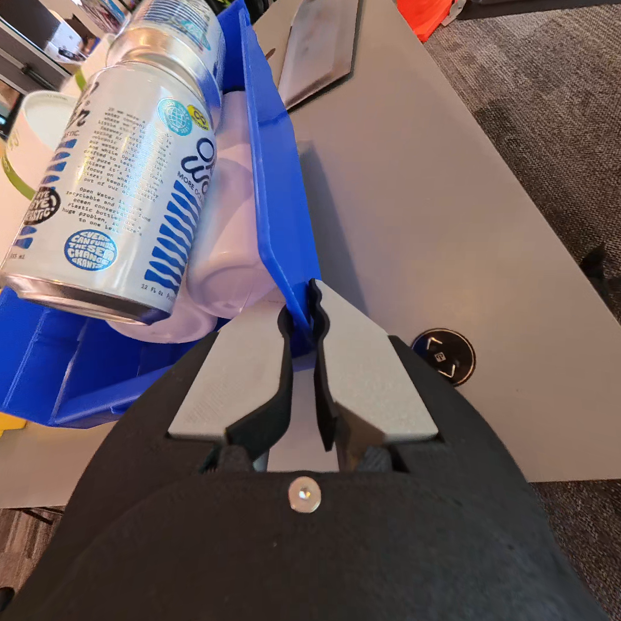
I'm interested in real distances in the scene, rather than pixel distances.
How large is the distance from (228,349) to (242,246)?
2.37 inches

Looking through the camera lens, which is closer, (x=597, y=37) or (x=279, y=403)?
(x=279, y=403)

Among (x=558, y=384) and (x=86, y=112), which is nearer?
(x=86, y=112)

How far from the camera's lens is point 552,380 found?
135 mm

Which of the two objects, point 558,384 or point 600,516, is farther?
point 600,516

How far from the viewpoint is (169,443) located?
6.1 centimetres

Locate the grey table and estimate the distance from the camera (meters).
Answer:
[437, 190], 0.199 meters

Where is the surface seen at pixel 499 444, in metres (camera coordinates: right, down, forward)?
(0.042, 0.030, 0.064)

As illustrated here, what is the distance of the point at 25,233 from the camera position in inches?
3.74

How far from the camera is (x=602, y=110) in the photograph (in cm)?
83.3

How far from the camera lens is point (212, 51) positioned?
16.5 cm

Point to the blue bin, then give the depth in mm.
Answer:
[259, 126], 134 mm

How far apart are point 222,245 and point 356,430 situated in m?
0.10

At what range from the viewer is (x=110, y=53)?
13.6 cm

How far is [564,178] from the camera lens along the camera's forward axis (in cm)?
83.1

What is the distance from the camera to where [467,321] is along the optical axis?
0.533ft

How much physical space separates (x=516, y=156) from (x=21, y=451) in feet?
4.83

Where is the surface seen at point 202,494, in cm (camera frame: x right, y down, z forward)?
(-1.9, 3.3, 5.0)

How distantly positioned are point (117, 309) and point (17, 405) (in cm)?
15.0
